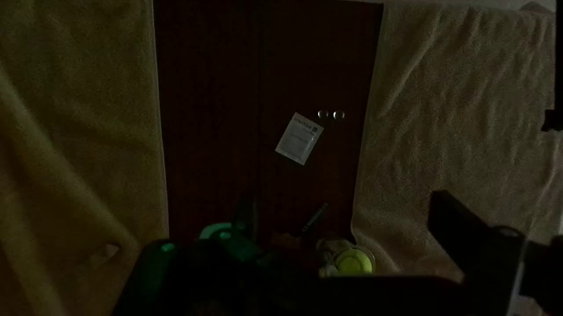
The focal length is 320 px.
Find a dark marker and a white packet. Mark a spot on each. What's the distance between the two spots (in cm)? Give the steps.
Dark marker: at (314, 217), depth ≈ 63.5 cm
White packet: at (299, 138), depth ≈ 59.5 cm
Offset across the image ≈ 15.6 cm
Depth offset = 63.5 − 59.5 = 4.0 cm
Straight-line distance = √(offset across the image² + depth offset²) = √(15.6² + 4.0²) = 16.1 cm
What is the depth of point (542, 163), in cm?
73.8
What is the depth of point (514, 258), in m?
0.094
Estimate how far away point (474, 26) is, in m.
0.626
